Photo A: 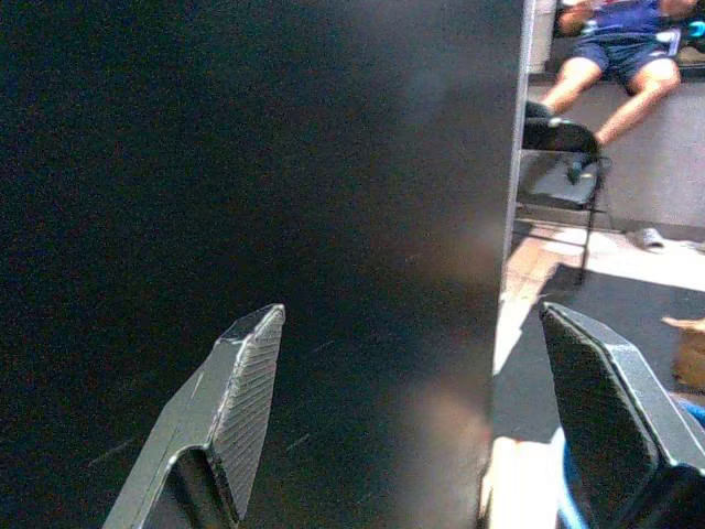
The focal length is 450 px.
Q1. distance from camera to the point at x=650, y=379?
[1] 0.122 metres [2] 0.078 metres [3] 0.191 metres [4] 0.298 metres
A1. [2] 0.078 metres

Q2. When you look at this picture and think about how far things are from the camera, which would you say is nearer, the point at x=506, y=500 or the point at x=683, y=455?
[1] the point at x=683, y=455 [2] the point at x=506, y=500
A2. [1] the point at x=683, y=455

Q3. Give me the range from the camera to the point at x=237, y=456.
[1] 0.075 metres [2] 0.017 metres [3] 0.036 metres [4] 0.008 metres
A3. [1] 0.075 metres

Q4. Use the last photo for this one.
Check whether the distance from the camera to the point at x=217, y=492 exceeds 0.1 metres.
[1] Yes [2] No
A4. [2] No

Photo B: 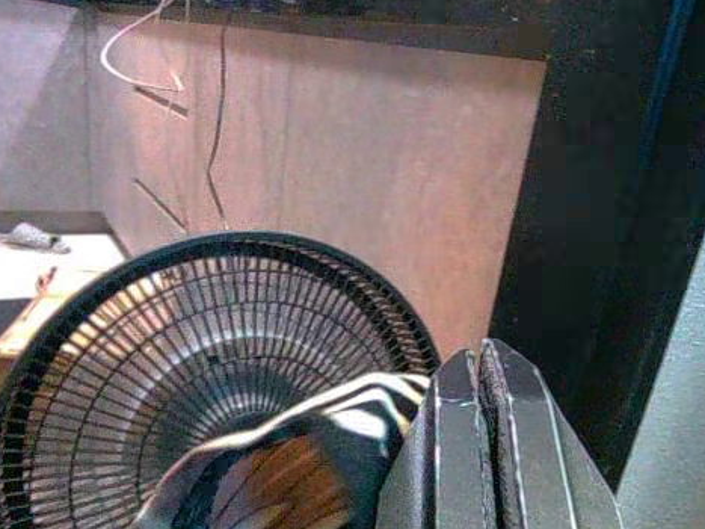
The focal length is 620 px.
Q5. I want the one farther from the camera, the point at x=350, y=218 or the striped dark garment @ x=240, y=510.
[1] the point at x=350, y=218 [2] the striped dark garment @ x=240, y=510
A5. [1] the point at x=350, y=218

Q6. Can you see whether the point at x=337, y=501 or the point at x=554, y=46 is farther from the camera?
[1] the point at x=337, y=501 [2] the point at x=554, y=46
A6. [2] the point at x=554, y=46

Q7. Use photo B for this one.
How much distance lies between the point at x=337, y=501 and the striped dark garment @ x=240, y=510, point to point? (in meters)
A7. 0.018 metres.

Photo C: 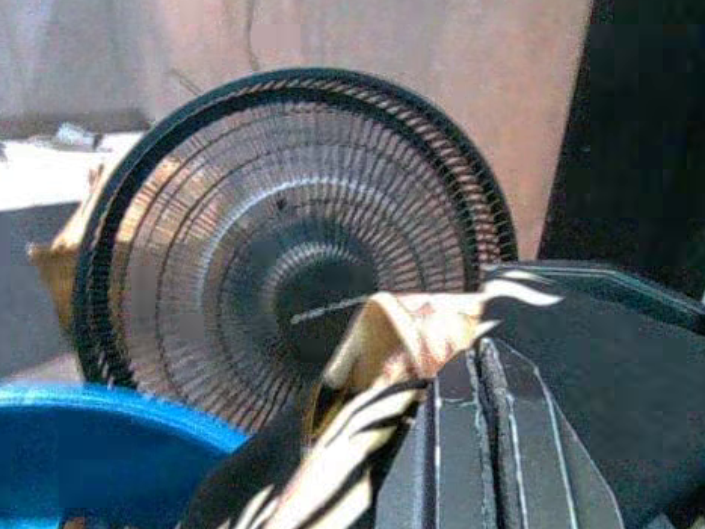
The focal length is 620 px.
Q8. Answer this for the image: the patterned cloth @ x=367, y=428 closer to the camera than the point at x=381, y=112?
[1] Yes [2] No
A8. [1] Yes

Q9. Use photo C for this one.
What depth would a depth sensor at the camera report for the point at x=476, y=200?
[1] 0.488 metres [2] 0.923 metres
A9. [1] 0.488 metres

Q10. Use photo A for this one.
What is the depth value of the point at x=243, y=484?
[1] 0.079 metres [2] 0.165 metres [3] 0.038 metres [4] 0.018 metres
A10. [1] 0.079 metres

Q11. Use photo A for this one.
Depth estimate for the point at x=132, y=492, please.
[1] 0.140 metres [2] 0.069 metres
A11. [2] 0.069 metres

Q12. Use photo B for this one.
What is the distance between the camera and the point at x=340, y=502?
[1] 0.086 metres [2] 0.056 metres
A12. [1] 0.086 metres

